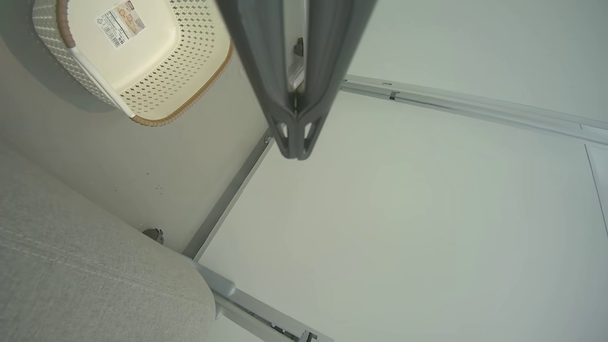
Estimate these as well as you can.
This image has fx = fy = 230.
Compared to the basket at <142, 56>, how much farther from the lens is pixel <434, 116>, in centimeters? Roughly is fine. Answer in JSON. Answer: {"answer_cm": 52}
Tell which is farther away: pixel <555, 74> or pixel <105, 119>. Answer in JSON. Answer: {"answer": "pixel <555, 74>"}
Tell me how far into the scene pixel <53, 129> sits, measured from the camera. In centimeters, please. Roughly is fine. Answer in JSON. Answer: {"answer_cm": 38}
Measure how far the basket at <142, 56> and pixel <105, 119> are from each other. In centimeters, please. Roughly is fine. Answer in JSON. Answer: {"answer_cm": 15}
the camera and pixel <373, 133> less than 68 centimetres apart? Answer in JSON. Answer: {"answer": false}
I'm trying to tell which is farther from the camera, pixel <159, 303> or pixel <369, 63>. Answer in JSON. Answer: {"answer": "pixel <369, 63>"}
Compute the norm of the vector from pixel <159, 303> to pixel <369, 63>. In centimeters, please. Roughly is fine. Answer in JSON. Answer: {"answer_cm": 100}
